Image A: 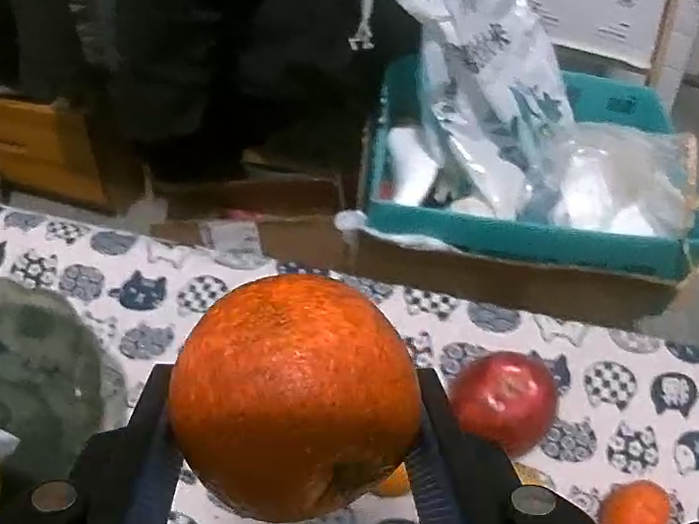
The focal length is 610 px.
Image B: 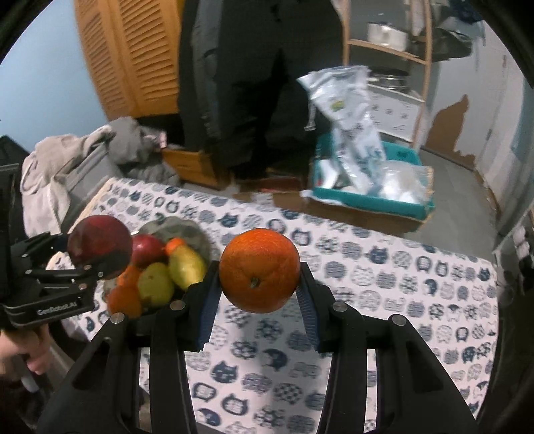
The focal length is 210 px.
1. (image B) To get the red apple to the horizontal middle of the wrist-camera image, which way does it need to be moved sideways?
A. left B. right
B
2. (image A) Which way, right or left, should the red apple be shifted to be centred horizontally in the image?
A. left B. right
A
